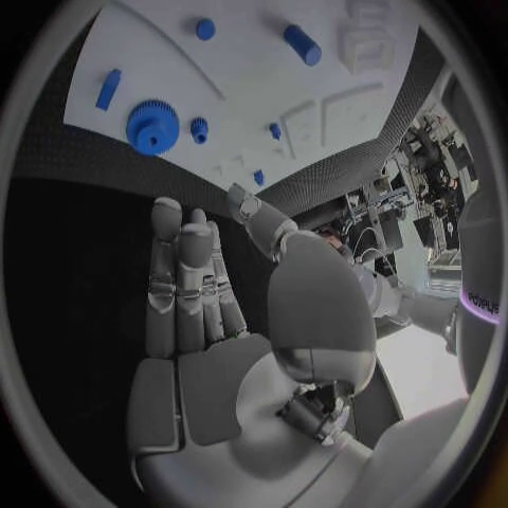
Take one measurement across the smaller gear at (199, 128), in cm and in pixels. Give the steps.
True span ≈ 2.8 cm
Edge pixels: (199, 116), (199, 144)
Apparent span = 144 − 116 = 28 px
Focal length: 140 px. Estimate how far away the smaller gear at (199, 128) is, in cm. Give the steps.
Distance from the camera = focal length × true span ÷ apparent span = 140 × 2.8 ÷ 28 = 14.0 cm
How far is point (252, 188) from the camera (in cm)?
34.3
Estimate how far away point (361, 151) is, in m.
0.27
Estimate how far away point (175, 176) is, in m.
0.21
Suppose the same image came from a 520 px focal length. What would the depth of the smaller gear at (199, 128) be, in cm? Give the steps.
Distance from the camera = focal length × true span ÷ apparent span = 520 × 2.8 ÷ 28 = 52.0 cm
